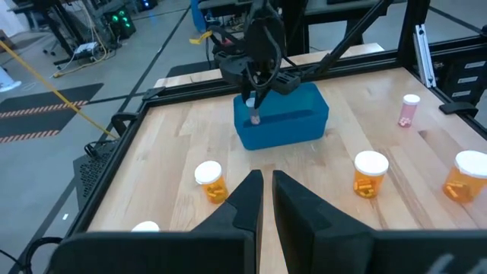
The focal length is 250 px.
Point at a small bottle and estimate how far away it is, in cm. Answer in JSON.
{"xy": [412, 99], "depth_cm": 45.4}
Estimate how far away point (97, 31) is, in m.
3.904
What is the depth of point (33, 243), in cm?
106.4
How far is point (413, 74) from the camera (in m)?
0.616
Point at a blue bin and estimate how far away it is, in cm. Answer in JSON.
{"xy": [298, 106], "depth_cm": 57.3}
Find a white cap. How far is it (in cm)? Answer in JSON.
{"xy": [370, 162], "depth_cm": 35.9}
